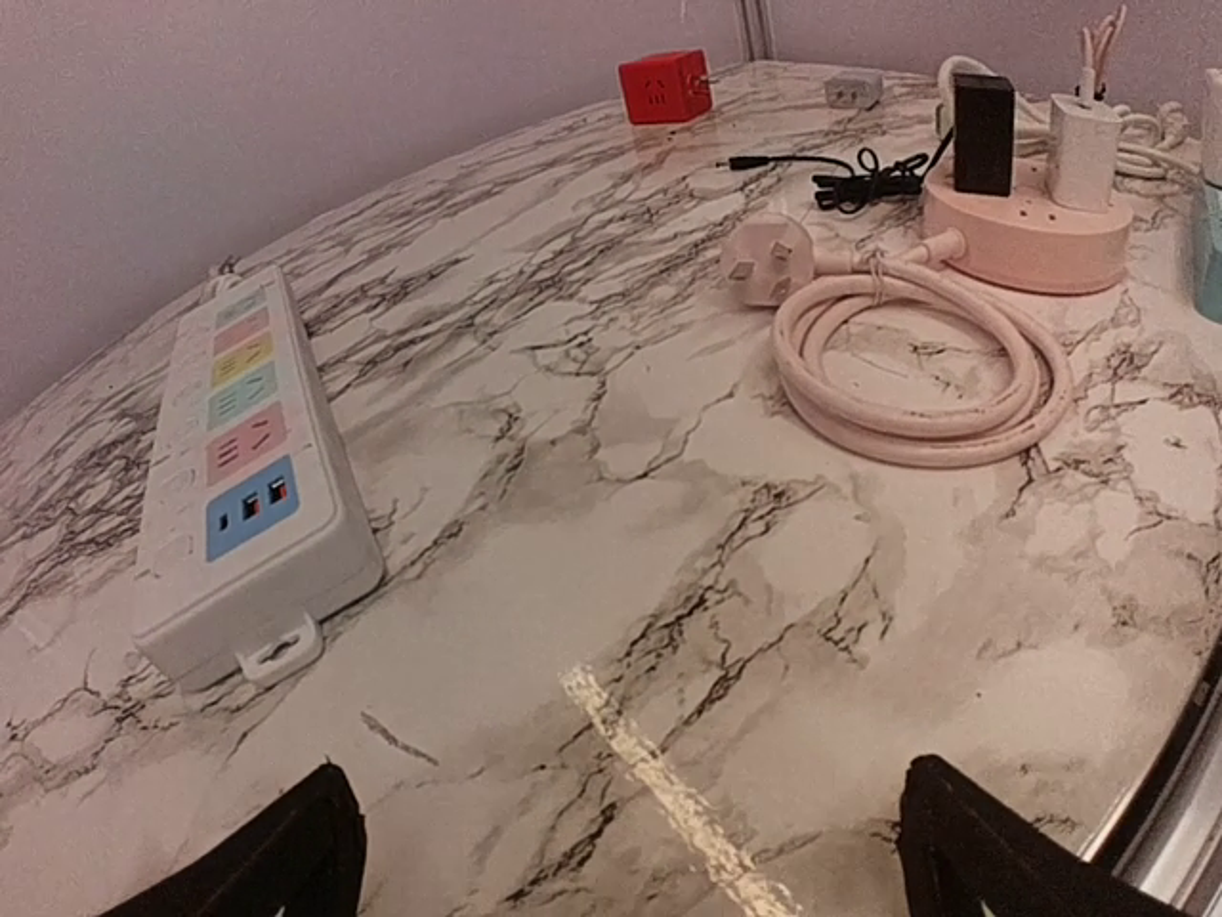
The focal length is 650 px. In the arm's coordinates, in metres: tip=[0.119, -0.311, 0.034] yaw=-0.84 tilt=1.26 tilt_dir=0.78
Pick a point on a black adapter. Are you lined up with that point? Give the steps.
Black adapter: at (982, 96)
Where the gripper would land if lowered straight down: (656, 849)
Gap right in the picture ≈ 0.159 m
Gap up in the picture ≈ 0.222 m
Picture right, in the arm's axes = (cos(yaw), sin(yaw)) = (cos(-0.84), sin(-0.84)) = (0.667, -0.745)
Picture up, in the arm's axes = (-sin(yaw), cos(yaw)) = (0.745, 0.667)
Move = gap right * picture right + gap up * picture up = 0.159 * (0.667, -0.745) + 0.222 * (0.745, 0.667) = (0.271, 0.030) m
New position = tip + move = (0.119, -0.311) + (0.271, 0.030) = (0.390, -0.281) m
Length of the move = sqrt(0.271^2 + 0.030^2) = 0.273 m
Lined up (within 0.02 m)? 0.273 >= 0.02, so no
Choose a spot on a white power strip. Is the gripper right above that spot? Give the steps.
White power strip: at (256, 539)
Where the gripper would land if lowered straight down: (656, 849)
Gap right in the picture ≈ -0.106 m
Gap up in the picture ≈ 0.074 m
Picture right, in the arm's axes = (cos(yaw), sin(yaw)) = (cos(-0.84), sin(-0.84)) = (0.667, -0.745)
Picture up, in the arm's axes = (-sin(yaw), cos(yaw)) = (0.745, 0.667)
Move = gap right * picture right + gap up * picture up = -0.106 * (0.667, -0.745) + 0.074 * (0.745, 0.667) = (-0.016, 0.128) m
New position = tip + move = (0.119, -0.311) + (-0.016, 0.128) = (0.103, -0.183) m
Length of the move = sqrt((-0.016)^2 + 0.128^2) = 0.129 m
Lined up (within 0.02 m)? 0.129 >= 0.02, so no
